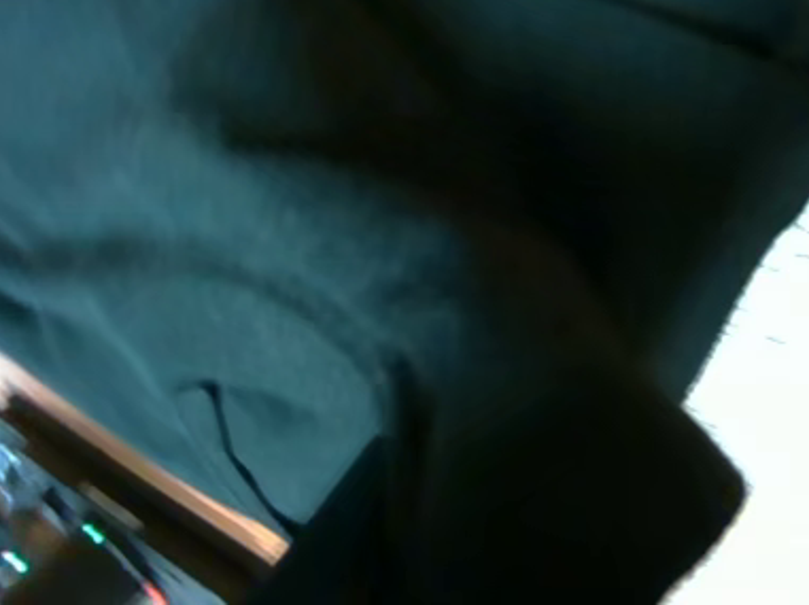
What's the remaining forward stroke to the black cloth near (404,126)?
50 millimeters
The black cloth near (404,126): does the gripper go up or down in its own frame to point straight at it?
up
